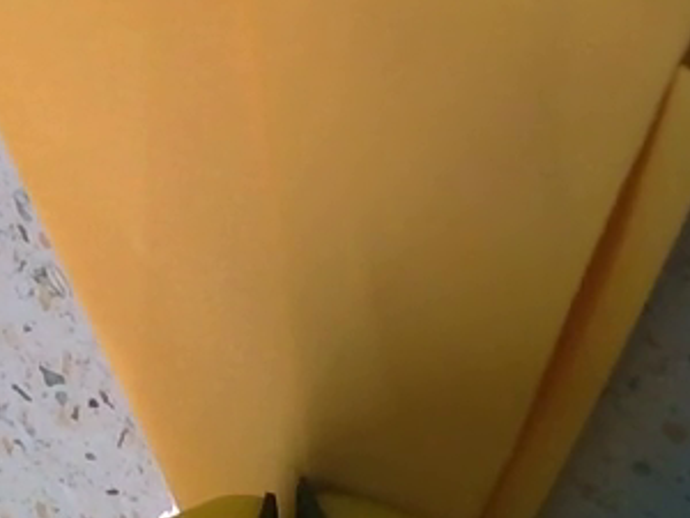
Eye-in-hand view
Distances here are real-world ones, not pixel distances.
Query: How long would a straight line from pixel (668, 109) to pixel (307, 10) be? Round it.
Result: 1 inch
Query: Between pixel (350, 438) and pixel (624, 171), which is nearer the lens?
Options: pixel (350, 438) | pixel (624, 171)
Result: pixel (624, 171)
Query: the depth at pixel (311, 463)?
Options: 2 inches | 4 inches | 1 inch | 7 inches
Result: 4 inches
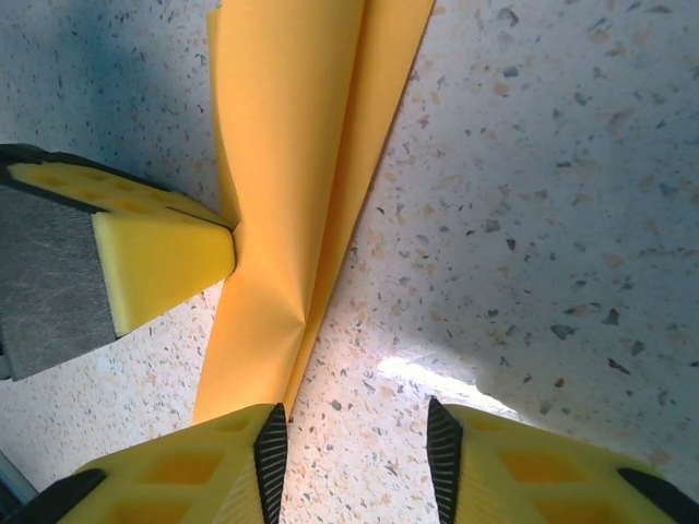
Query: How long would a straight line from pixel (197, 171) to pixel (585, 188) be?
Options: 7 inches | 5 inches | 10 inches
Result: 5 inches
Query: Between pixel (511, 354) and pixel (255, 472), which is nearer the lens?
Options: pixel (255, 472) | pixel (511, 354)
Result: pixel (255, 472)
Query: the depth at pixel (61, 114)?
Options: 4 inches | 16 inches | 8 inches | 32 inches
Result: 8 inches
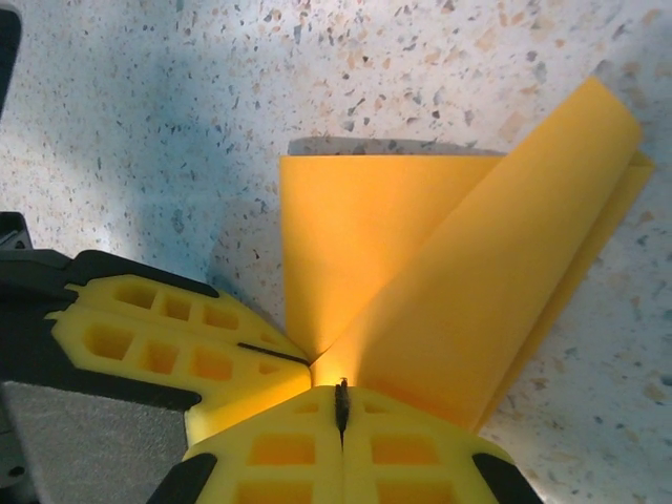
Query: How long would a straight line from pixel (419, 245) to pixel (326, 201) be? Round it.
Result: 1 inch
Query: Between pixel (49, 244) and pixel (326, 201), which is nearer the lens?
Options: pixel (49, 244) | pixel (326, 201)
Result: pixel (326, 201)
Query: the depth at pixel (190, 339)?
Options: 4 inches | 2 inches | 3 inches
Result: 4 inches
